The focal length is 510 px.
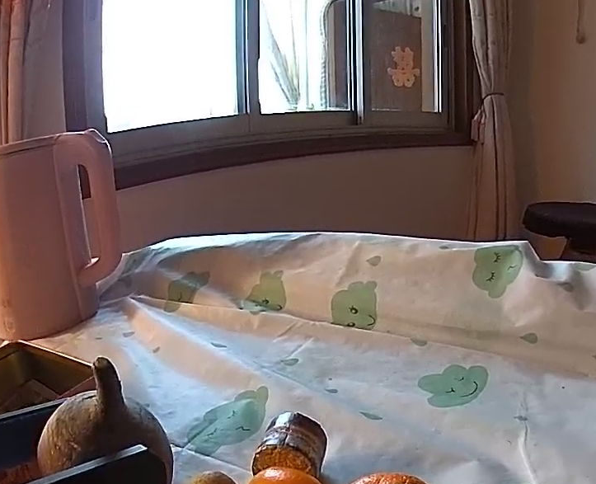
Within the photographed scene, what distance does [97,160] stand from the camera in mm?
502

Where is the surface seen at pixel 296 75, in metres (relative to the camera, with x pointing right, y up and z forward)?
(-0.028, 0.617, 1.804)

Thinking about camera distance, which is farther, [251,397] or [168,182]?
[168,182]

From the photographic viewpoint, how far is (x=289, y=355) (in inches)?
15.13

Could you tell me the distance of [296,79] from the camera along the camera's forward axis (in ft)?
5.921

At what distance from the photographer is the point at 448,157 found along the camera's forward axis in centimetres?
222.9

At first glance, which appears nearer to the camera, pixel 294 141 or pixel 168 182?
pixel 168 182

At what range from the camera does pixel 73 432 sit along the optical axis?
0.452ft

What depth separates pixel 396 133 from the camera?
1.992 m

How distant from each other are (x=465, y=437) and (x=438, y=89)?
2243mm

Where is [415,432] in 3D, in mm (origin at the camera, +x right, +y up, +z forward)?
(65, -107, 265)

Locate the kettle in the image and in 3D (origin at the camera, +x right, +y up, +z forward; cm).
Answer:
(44,245), at (-27.7, 1.4, 50.9)

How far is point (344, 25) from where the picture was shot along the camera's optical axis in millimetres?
1910

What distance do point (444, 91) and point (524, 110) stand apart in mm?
460

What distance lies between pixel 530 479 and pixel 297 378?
0.180 meters

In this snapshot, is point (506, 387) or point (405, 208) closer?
point (506, 387)

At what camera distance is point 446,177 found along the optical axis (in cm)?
222.4

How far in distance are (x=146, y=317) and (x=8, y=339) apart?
0.187 m
